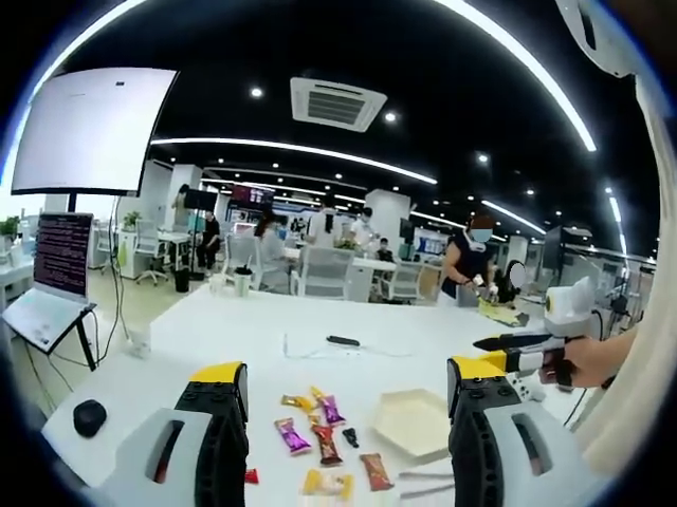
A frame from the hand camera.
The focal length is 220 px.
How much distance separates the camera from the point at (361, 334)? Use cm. 84.8 cm
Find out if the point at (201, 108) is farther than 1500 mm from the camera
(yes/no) yes
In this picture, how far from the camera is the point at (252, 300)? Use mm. 1005 mm
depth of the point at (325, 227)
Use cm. 247.3 cm
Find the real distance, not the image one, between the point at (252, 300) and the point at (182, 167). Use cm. 579.7 cm
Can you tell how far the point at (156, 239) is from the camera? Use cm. 255.1 cm
